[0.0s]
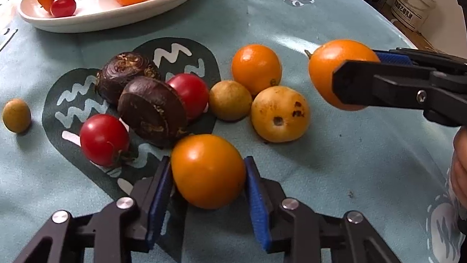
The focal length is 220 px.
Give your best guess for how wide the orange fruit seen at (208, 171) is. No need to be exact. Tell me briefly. Approximately 0.04 meters.
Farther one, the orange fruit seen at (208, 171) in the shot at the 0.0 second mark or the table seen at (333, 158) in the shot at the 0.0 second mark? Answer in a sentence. It's the table.
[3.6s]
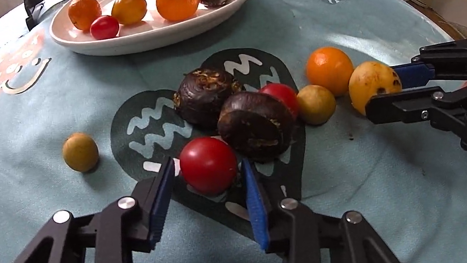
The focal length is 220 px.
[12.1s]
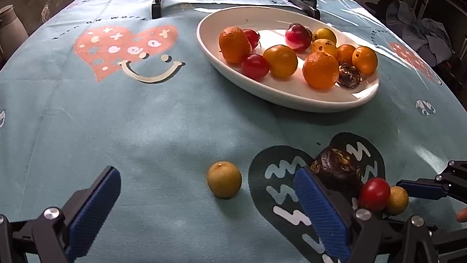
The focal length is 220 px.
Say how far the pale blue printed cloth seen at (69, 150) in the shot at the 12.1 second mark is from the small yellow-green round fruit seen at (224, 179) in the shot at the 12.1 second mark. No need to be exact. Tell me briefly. Close to 0.14 meters.
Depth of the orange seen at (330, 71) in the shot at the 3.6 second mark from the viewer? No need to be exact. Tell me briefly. About 0.14 meters.
